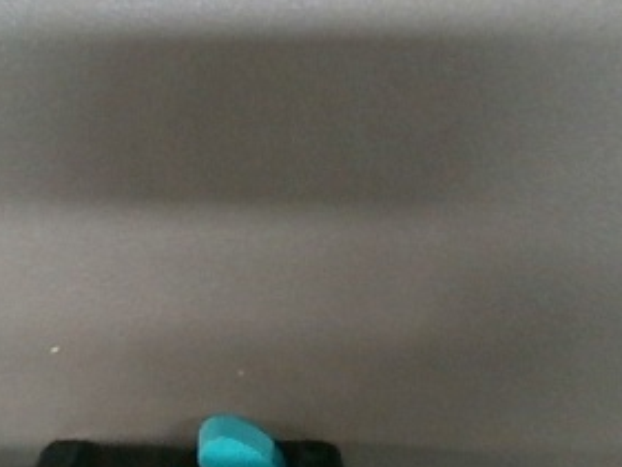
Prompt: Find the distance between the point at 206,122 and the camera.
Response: 0.139 meters.

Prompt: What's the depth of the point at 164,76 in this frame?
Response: 0.136 meters.

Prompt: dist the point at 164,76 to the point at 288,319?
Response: 0.047 meters.

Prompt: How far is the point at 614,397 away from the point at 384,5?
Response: 0.080 meters.

